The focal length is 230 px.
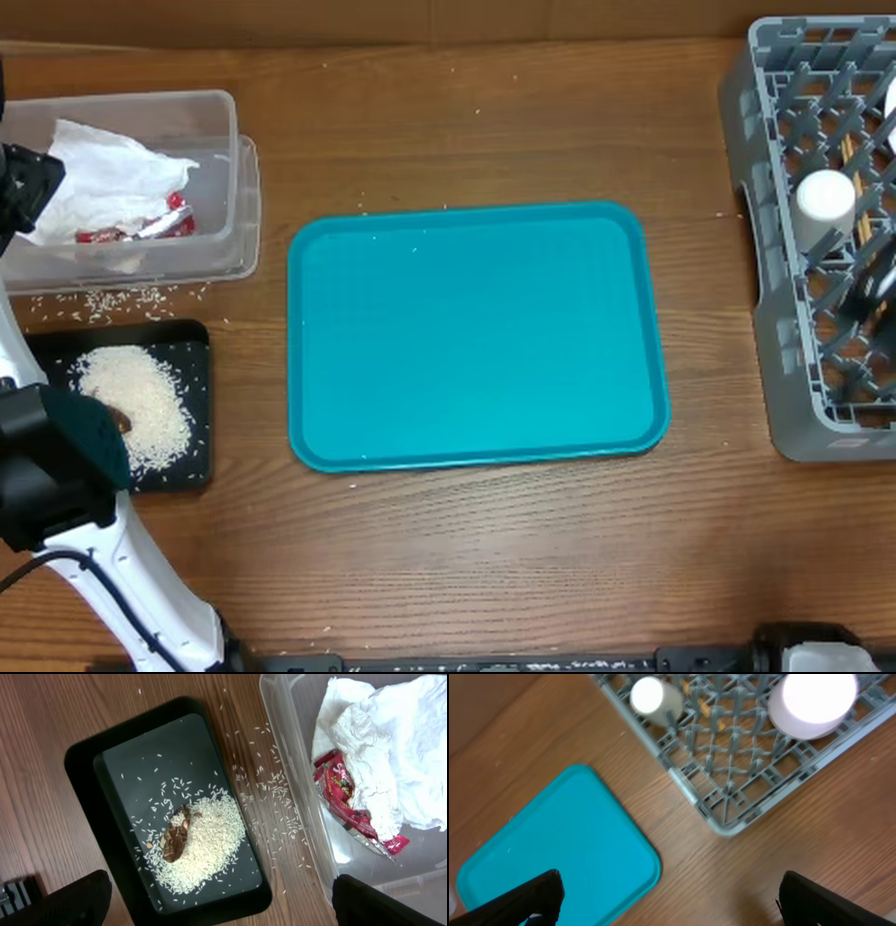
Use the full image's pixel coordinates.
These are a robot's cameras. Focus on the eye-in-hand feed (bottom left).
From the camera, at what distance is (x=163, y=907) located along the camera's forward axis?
338 millimetres

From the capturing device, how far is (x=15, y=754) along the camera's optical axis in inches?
12.88

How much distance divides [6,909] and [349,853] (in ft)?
1.633

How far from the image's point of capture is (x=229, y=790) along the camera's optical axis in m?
0.301

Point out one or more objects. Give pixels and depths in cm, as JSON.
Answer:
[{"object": "brown scrap", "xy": [178, 836], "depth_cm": 29.4}, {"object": "crumpled white napkin", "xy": [395, 743], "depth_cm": 25.4}, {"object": "red sauce packet", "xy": [348, 804], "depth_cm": 26.5}, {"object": "black tray", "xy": [82, 786], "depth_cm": 29.5}]

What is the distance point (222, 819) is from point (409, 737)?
23.2 centimetres

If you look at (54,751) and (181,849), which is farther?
(54,751)

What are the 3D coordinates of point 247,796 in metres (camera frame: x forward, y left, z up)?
(0.302, -0.031, 0.005)

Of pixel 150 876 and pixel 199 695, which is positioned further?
pixel 150 876

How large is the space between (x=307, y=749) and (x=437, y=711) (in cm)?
13.7

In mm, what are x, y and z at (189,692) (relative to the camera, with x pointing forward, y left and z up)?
(291, 43, 133)

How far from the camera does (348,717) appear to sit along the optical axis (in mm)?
234

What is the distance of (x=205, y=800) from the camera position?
1.002 ft

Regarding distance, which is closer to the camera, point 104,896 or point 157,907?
point 104,896

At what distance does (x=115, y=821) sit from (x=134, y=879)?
0.087 m

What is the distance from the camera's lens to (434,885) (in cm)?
29.2

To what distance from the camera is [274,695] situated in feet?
0.917

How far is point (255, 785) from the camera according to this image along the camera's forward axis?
0.299 meters
